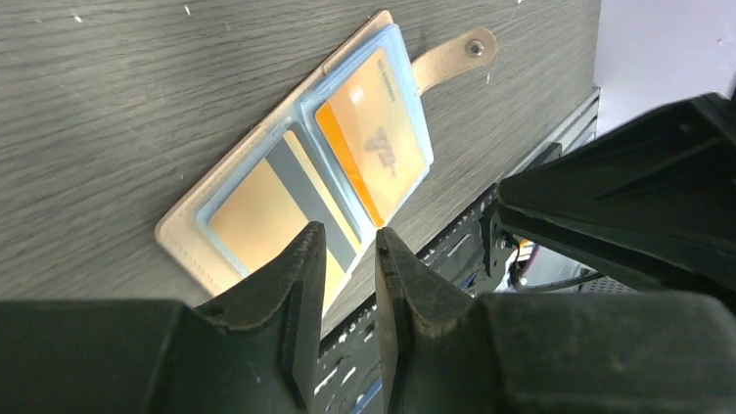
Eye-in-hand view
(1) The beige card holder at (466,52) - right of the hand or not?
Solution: Yes.
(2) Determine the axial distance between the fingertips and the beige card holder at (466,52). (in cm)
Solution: Around 13.2cm.
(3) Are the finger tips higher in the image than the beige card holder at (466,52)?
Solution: No.
